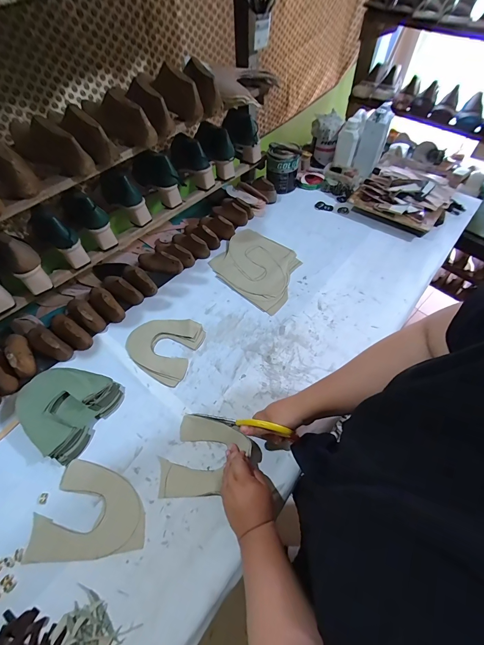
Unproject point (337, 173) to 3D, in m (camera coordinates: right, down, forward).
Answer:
(0.342, -0.534, 1.047)

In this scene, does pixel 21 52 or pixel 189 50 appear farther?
pixel 189 50

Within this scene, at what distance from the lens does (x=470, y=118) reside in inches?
40.19

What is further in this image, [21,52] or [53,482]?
[21,52]

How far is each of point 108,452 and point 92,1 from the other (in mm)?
1083

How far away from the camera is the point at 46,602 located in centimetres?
46.0

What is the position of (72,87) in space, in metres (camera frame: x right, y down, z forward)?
(-0.461, -0.643, 0.798)

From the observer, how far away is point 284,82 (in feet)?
4.437

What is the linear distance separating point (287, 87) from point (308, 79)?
0.158m

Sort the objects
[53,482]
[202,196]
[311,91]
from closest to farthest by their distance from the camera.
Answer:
[53,482] < [202,196] < [311,91]

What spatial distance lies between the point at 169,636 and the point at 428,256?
3.367 ft

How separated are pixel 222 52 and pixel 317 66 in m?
0.667

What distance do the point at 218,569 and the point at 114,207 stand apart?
0.860 m

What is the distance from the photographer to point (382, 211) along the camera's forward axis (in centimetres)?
90.1

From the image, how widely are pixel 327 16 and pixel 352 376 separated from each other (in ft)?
5.645

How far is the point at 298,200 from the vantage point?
1026 mm

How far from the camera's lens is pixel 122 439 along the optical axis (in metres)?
0.593

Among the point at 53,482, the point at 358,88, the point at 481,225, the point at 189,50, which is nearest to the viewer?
the point at 53,482

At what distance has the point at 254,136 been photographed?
0.903 metres

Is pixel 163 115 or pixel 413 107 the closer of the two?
pixel 163 115

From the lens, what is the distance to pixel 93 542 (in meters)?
0.501

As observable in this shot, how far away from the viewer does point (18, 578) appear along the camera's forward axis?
0.478 meters

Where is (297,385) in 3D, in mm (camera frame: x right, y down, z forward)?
(123, 140, 652)
